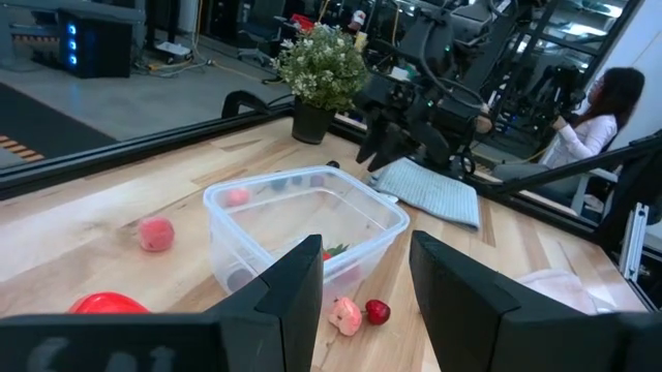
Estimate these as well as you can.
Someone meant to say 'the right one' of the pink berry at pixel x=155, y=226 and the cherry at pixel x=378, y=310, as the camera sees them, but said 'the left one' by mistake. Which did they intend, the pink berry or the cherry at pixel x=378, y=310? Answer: the cherry
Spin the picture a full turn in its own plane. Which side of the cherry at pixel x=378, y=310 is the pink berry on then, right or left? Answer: left
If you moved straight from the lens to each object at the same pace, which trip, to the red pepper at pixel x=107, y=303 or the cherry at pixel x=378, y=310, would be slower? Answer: the cherry
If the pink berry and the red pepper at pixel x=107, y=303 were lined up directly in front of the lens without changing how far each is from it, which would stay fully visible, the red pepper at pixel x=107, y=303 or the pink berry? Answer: the red pepper
